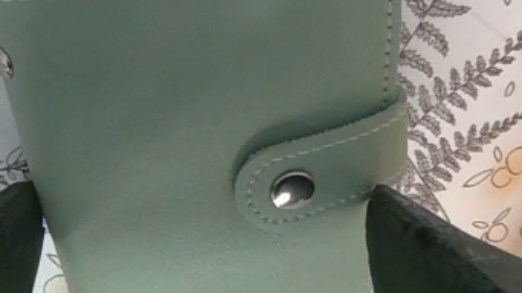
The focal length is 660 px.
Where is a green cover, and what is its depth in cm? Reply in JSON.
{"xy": [199, 41], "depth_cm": 12.3}
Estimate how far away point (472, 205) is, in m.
0.180
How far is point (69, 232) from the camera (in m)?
0.138
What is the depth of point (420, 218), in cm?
11.7
